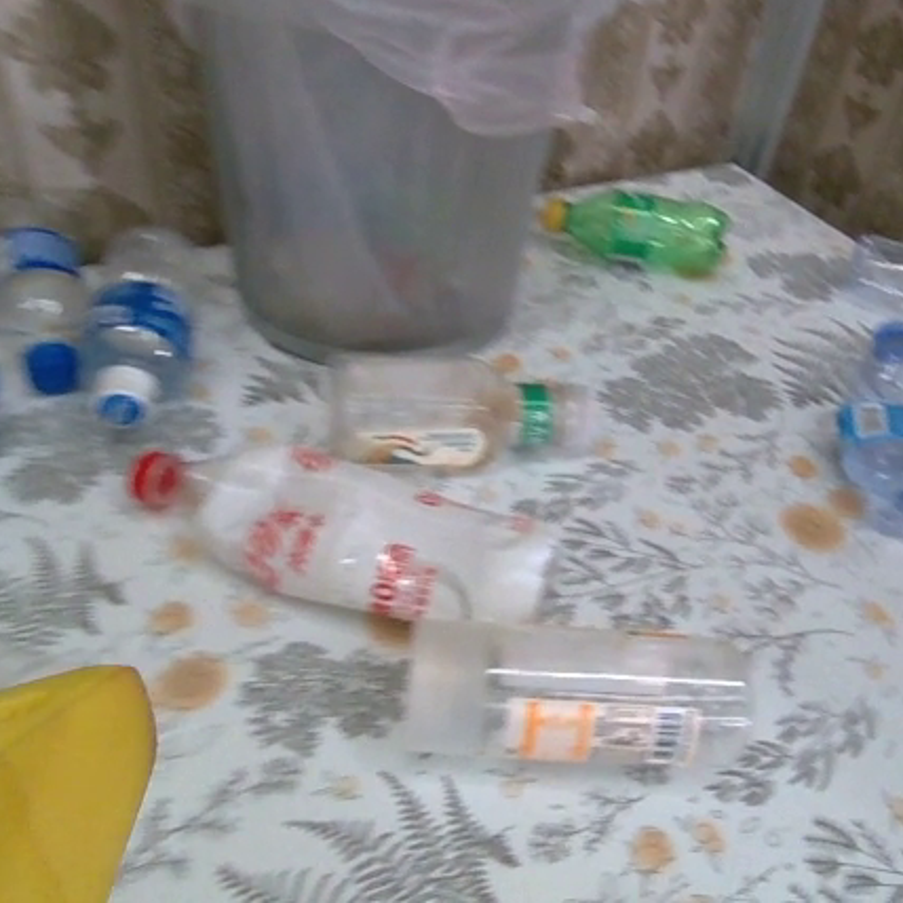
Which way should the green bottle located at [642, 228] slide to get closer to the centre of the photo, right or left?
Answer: left
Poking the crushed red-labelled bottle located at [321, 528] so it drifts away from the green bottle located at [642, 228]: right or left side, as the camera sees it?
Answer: right
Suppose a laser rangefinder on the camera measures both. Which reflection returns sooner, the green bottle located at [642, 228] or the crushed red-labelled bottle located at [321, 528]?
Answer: the crushed red-labelled bottle
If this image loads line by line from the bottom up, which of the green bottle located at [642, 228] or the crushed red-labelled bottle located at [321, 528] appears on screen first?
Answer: the crushed red-labelled bottle
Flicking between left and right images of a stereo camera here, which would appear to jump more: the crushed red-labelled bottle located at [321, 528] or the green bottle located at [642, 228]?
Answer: the crushed red-labelled bottle
